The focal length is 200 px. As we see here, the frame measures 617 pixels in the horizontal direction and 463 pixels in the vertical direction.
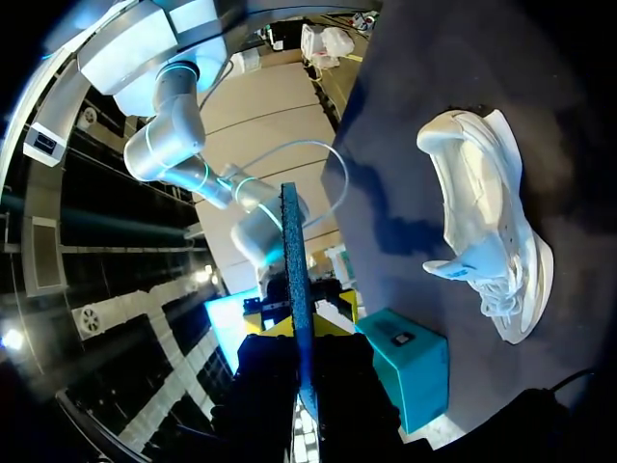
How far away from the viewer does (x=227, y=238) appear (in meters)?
2.125

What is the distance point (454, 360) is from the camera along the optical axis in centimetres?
31.3

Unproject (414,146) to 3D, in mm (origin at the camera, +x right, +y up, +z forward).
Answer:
(194, 164, 308)

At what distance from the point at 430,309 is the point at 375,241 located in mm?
288

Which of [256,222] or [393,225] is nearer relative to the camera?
[256,222]

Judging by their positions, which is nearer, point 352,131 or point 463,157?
point 463,157

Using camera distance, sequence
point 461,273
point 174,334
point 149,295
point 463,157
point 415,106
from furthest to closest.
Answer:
point 174,334
point 149,295
point 415,106
point 463,157
point 461,273

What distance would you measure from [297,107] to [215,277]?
6.112 meters

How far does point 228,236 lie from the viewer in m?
2.128

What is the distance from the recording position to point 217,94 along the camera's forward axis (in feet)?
6.562

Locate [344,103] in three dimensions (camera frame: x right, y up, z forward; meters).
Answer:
(0.410, 1.444, 1.857)

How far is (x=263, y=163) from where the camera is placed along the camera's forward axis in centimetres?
213.9

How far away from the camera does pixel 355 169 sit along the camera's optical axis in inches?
23.68

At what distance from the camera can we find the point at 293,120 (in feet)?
7.176

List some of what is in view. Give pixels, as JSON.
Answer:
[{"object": "insole", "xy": [295, 279]}, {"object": "shoe", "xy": [492, 213]}]

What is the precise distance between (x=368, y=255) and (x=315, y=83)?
8.454ft

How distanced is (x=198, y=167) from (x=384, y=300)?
0.753m

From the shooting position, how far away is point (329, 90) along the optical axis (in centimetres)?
202.6
